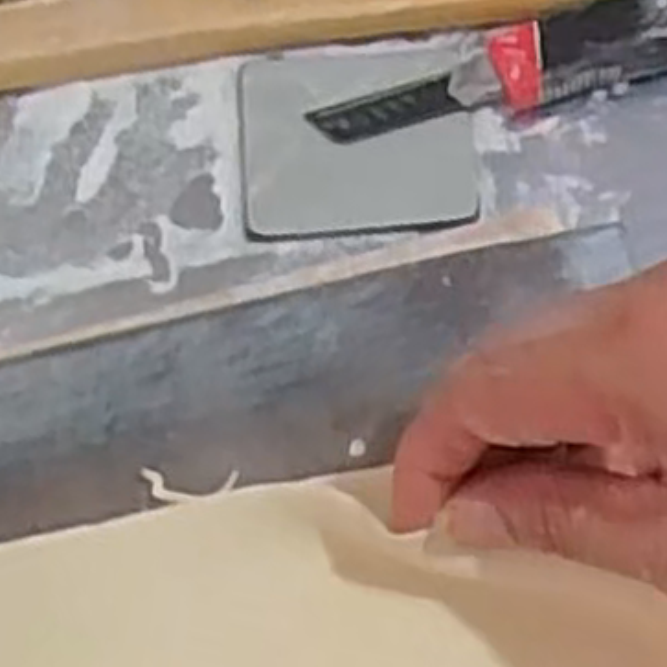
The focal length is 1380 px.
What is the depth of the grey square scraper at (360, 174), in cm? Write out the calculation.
Endpoints: (239, 149), (478, 149)
Actual span ≈ 8.8 cm
Span in the image = 478 − 239 = 239 px
Distance = focal length × actual span / span in the image = 1380 × 8.8 / 239 = 50.8 cm
